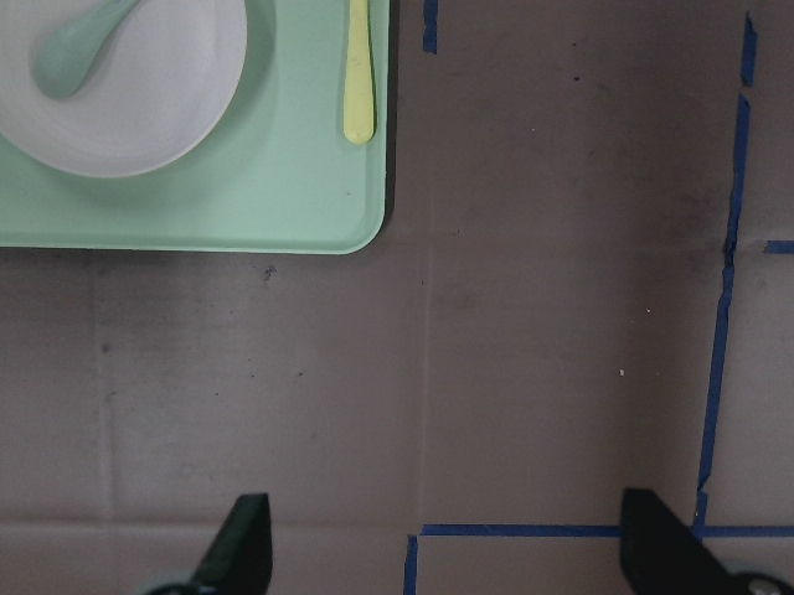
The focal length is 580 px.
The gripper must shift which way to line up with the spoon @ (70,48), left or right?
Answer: left
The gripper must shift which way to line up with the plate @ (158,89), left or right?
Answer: left
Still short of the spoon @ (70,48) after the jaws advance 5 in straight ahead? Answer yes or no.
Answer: yes
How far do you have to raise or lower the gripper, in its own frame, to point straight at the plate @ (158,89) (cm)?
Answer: up 17.8 cm
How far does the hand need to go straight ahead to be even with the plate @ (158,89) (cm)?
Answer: 27.5 cm
